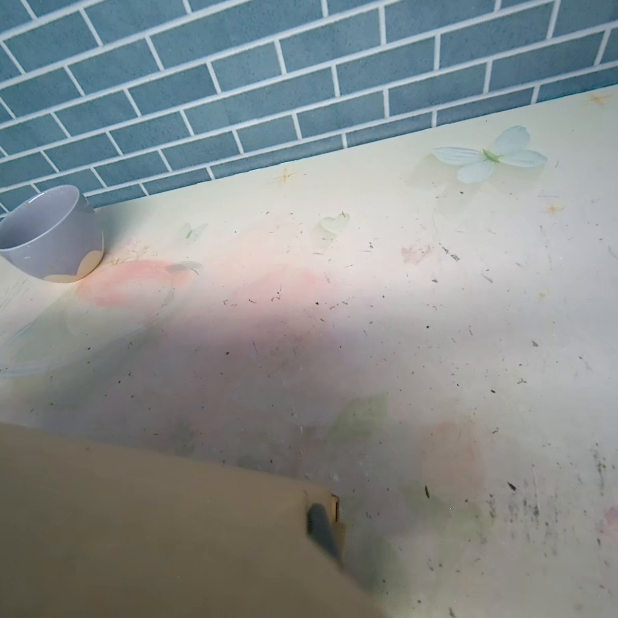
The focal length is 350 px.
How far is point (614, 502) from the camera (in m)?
0.194
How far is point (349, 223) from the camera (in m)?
0.391
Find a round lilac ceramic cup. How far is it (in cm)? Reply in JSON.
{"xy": [48, 237], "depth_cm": 39.7}
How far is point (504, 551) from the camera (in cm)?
19.3
